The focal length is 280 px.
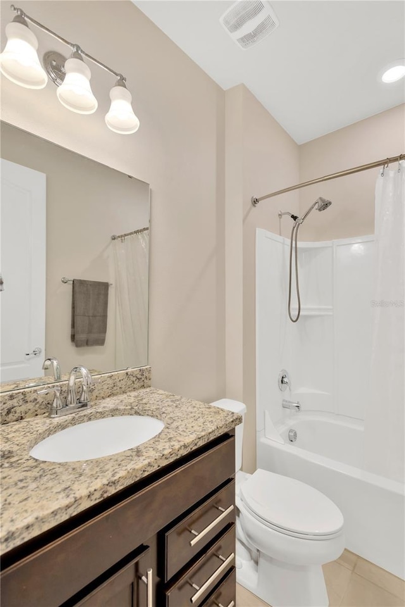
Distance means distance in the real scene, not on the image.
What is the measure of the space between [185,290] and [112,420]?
79cm

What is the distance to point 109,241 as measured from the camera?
1.22 meters

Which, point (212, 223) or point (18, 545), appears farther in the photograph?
point (212, 223)

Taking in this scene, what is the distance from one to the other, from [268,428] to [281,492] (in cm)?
54

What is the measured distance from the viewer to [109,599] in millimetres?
581

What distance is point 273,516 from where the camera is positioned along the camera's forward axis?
122cm

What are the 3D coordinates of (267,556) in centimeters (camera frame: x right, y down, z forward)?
(31, 119, 134)

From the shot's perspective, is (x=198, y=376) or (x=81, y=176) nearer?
(x=81, y=176)

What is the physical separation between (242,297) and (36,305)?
46.3 inches

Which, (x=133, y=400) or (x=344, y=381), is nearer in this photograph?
(x=133, y=400)

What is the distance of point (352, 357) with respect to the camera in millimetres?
2279

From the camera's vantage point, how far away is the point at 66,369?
3.47 ft

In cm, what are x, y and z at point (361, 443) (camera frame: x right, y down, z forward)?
(116, 102, 208)

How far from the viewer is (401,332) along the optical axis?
1.59 m

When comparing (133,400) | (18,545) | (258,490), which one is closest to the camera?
(18,545)

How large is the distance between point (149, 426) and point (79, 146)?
1082 millimetres

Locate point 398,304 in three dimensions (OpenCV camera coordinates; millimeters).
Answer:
(1107, 7, 1604)

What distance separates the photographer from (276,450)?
1.78m

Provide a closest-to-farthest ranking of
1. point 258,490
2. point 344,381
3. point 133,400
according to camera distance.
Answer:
1. point 133,400
2. point 258,490
3. point 344,381

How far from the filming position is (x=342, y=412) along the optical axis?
2.28m

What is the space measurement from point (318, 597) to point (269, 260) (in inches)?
70.9

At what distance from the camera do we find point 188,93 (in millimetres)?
1640

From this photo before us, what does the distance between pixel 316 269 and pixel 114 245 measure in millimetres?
1876
